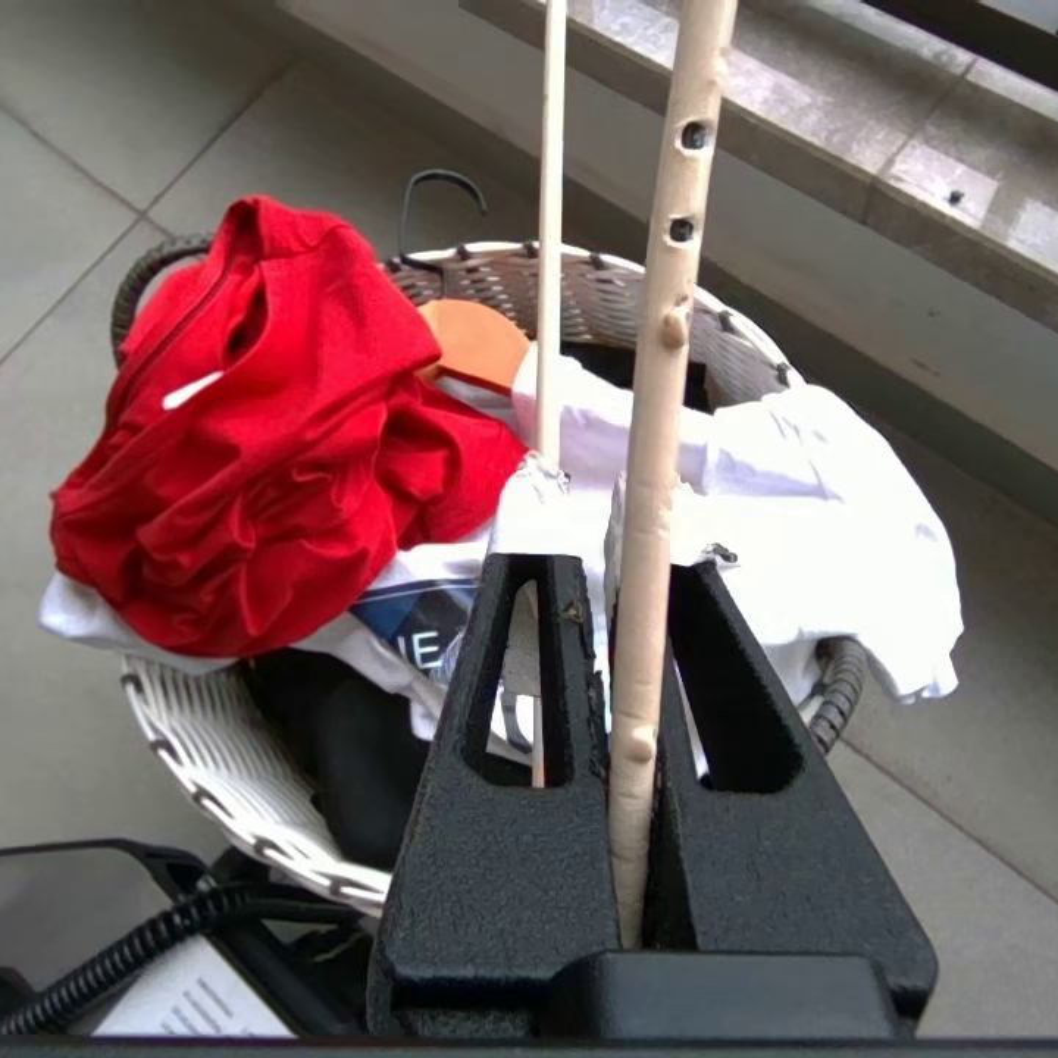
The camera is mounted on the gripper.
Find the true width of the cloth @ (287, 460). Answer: about 8.1 inches
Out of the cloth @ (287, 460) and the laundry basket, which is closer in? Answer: the cloth
